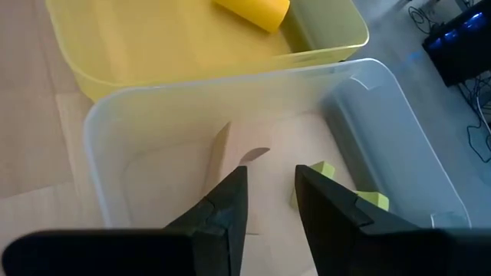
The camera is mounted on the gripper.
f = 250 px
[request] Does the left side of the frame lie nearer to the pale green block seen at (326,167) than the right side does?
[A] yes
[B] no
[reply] [B]
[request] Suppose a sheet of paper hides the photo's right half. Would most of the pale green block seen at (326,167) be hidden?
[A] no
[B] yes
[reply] [B]
